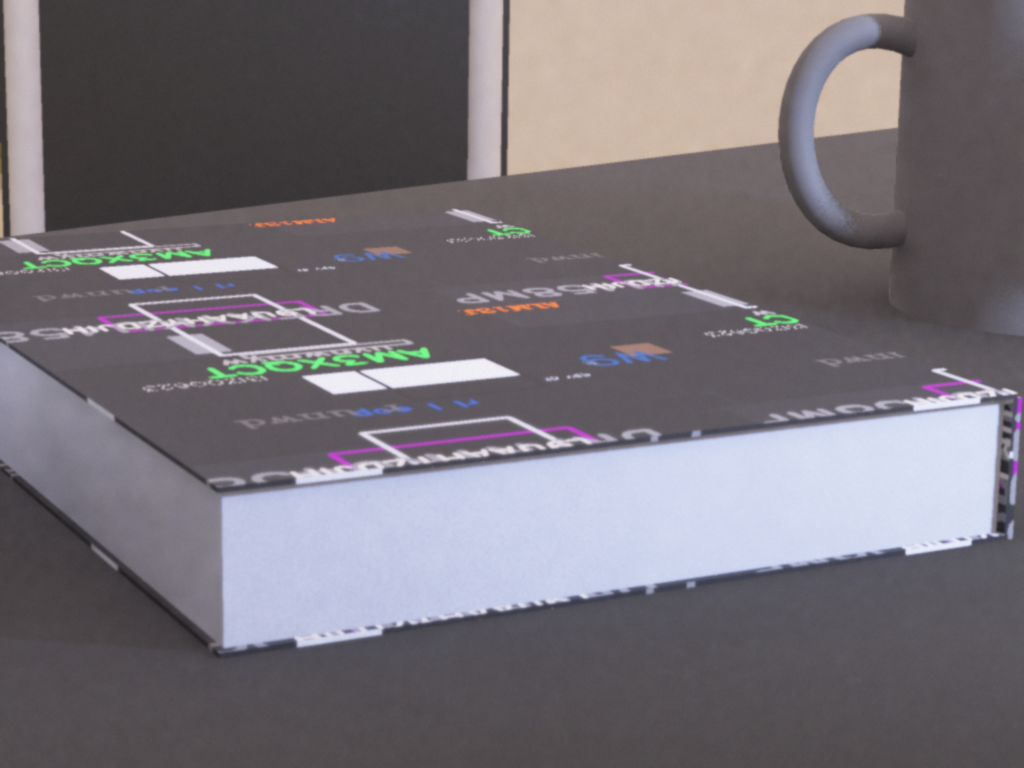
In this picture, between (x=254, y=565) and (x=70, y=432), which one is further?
(x=70, y=432)

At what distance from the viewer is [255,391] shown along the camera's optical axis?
0.453 meters

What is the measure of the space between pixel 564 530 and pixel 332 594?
0.044 metres

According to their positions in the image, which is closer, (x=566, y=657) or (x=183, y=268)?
(x=566, y=657)

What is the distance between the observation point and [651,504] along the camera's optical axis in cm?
43.1

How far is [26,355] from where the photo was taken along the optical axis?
48.0 centimetres

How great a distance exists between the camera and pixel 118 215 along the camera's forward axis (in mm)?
2008

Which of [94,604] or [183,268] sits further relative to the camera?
[183,268]

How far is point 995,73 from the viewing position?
0.645 meters

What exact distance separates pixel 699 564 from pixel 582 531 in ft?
0.086

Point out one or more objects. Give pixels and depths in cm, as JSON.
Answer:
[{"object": "mug", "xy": [938, 157], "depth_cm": 66.3}]

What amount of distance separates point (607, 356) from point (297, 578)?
10.9cm

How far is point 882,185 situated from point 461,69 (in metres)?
1.127

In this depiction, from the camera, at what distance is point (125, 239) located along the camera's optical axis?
0.612 m

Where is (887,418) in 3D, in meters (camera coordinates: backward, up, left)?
(-0.451, -0.006, -0.070)

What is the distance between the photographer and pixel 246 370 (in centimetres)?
47.0

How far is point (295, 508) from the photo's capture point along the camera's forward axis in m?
0.398

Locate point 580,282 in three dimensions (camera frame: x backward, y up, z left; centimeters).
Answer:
(-56.5, 2.4, -1.6)
